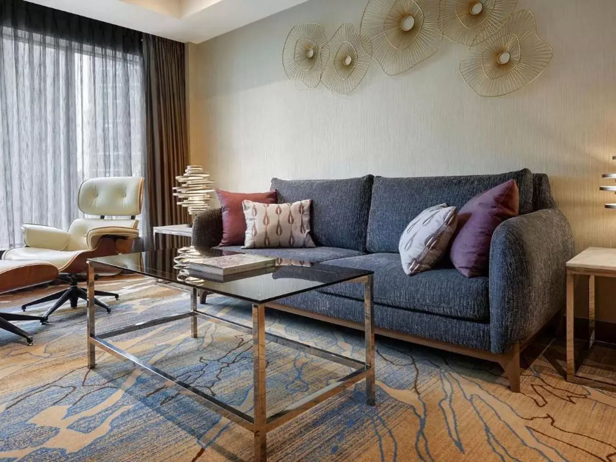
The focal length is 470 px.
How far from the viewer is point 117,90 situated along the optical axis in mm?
4166

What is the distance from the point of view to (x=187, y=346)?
7.74 ft

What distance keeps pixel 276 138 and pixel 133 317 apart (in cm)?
194

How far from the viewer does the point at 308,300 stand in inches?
98.6

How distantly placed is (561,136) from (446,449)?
1913 millimetres

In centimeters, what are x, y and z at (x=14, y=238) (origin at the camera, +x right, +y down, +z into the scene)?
(-231, 6, 355)

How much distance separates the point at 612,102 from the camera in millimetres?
2519

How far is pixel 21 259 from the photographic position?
107 inches

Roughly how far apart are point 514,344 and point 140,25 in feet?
12.5

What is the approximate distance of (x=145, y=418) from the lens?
5.31 ft

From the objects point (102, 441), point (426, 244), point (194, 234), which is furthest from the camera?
point (194, 234)

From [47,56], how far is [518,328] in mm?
3901

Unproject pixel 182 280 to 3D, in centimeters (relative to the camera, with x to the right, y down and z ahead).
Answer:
(-44, 18, 164)

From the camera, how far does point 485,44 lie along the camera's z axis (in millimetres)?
2867

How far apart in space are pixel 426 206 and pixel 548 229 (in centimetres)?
67

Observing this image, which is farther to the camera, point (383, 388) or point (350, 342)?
point (350, 342)

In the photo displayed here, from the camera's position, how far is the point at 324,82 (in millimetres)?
3648

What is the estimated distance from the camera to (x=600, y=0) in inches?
99.7

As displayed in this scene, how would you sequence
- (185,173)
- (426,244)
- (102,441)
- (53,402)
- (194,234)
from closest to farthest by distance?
(102,441)
(53,402)
(426,244)
(194,234)
(185,173)

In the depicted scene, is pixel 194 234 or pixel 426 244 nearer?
pixel 426 244

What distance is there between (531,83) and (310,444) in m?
2.30

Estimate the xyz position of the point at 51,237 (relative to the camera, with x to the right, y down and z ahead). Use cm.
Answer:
(-177, 4, 312)

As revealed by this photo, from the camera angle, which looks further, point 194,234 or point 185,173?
point 185,173
